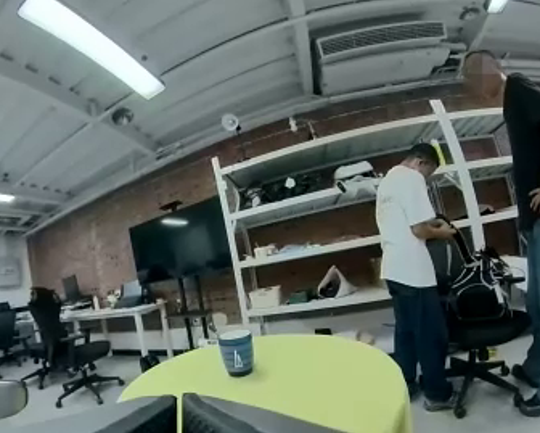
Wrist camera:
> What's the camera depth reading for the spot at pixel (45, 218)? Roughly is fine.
Somewhere near 355 centimeters.
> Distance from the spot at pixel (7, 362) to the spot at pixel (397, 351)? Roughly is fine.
approx 561 centimeters
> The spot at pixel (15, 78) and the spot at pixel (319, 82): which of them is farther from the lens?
My answer is the spot at pixel (319, 82).
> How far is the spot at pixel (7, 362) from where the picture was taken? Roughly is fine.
About 205 centimeters.
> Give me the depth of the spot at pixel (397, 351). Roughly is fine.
Roughly 147 centimeters from the viewpoint.
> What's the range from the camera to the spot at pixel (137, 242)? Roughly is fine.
Roughly 267 centimeters from the viewpoint.
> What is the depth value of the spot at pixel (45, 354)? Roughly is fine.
Roughly 158 centimeters from the viewpoint.
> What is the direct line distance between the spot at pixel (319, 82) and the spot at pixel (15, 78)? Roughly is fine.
Around 307 centimeters.
